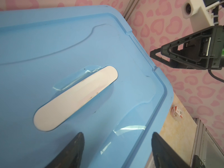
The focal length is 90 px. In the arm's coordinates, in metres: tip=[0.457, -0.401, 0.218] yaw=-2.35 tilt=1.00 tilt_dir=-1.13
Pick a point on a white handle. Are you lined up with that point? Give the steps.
White handle: at (76, 97)
Where the gripper would land if lowered vertically: (106, 137)
Gap right in the picture ≈ -0.041 m
Gap up in the picture ≈ 0.039 m
Picture right, in the arm's axes = (cos(yaw), sin(yaw)) = (cos(-2.35), sin(-2.35)) = (-0.703, -0.711)
Picture up, in the arm's axes = (-sin(yaw), cos(yaw)) = (0.711, -0.703)
Move = gap right · picture right + gap up · picture up = -0.041 · (-0.703, -0.711) + 0.039 · (0.711, -0.703) = (0.057, 0.002) m
New position = tip + move = (0.457, -0.401) + (0.057, 0.002) = (0.514, -0.399) m
Distance to move = √(0.057² + 0.002²) = 0.057 m
Lined up (within 0.02 m)? 0.057 ≥ 0.02, so no
